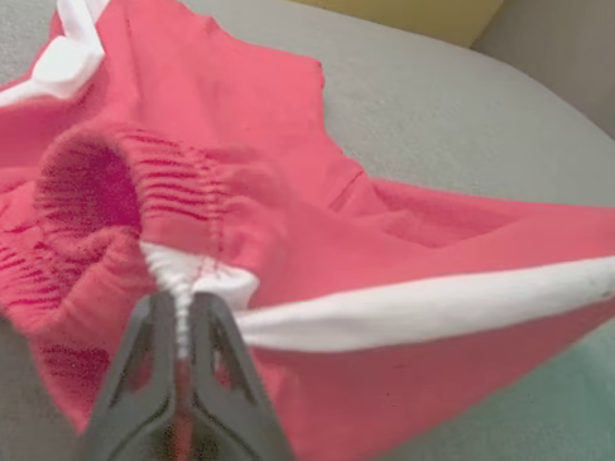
Tell me the distance from the viewpoint to the spot at pixel (277, 32). Answer in a sentence.
Seen from the camera, the spot at pixel (277, 32) lies at a depth of 449mm.
How far do you reckon the spot at pixel (417, 322) is from the spot at pixel (277, 32)? Answer in a sentence.
The distance of the spot at pixel (417, 322) from the spot at pixel (277, 32) is about 354mm.
distance camera the spot at pixel (274, 100)
Answer in a sentence.
Relative to the camera, the spot at pixel (274, 100) sits at a depth of 343mm.
Say the depth of the spot at pixel (140, 456). Answer in a sentence.
The spot at pixel (140, 456) has a depth from the camera of 69mm.
Work out whether the spot at pixel (250, 442) or the spot at pixel (139, 35) is the more distant one. Answer in a sentence.
Between the spot at pixel (250, 442) and the spot at pixel (139, 35), the greater distance from the camera belongs to the spot at pixel (139, 35).
